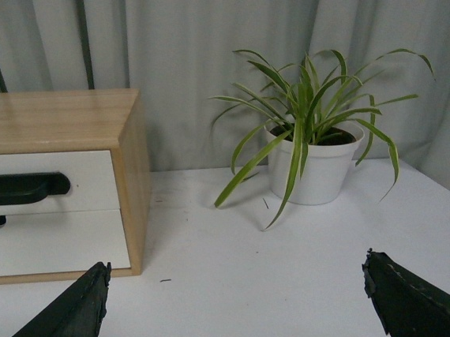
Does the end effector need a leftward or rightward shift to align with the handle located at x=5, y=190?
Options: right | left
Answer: left
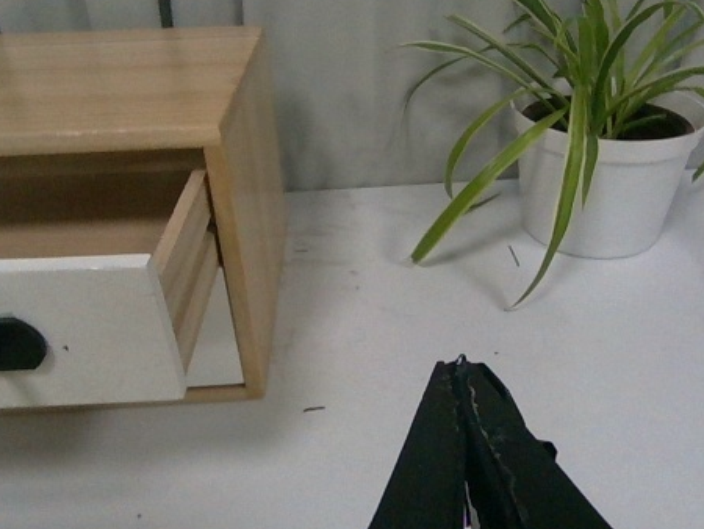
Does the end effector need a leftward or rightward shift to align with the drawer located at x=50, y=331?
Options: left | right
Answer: left
